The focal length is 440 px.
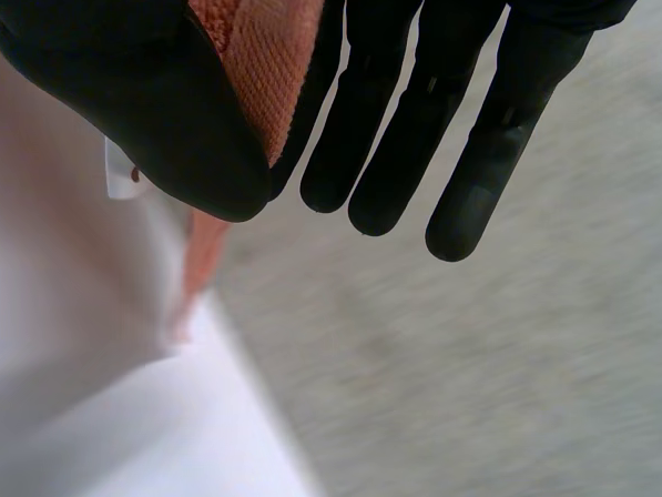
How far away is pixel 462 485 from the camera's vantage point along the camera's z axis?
505 millimetres

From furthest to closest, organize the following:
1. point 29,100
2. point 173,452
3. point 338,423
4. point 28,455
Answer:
1. point 338,423
2. point 29,100
3. point 173,452
4. point 28,455

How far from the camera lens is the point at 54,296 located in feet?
1.077

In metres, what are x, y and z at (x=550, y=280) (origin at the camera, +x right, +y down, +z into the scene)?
(0.245, 0.035, 0.493)

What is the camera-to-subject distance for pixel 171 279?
20.12 inches

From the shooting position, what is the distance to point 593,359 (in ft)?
1.587

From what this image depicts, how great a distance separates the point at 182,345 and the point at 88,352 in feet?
0.432

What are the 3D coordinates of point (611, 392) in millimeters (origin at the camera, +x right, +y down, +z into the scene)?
(305, 156, 480)

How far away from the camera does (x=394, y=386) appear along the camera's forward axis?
52.2cm

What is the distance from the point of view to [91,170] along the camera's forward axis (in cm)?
47.2

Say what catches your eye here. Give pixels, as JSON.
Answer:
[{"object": "small white tag", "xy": [119, 171]}, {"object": "towel", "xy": [262, 62]}]

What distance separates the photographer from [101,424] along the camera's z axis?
30.3 cm

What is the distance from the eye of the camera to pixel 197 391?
0.436 meters

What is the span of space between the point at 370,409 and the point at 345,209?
0.244 m

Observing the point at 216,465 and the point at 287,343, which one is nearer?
the point at 216,465

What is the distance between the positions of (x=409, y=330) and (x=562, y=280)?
17.8 cm

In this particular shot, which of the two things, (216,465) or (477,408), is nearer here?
(216,465)

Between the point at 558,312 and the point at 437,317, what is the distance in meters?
0.131
